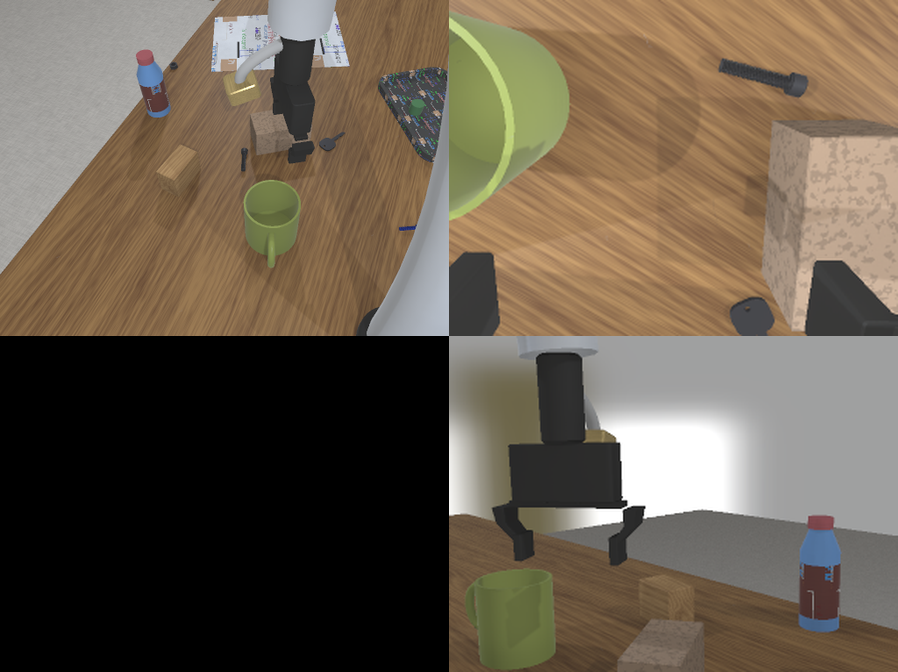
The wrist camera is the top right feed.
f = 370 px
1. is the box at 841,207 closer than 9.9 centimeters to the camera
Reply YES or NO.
NO
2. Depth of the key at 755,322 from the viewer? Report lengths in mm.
247 millimeters
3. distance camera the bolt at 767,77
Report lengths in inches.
7.9 inches
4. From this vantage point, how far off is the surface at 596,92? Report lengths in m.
0.205 meters
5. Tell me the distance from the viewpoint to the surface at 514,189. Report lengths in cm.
21.8 centimeters
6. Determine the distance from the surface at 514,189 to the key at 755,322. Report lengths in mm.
177 millimeters
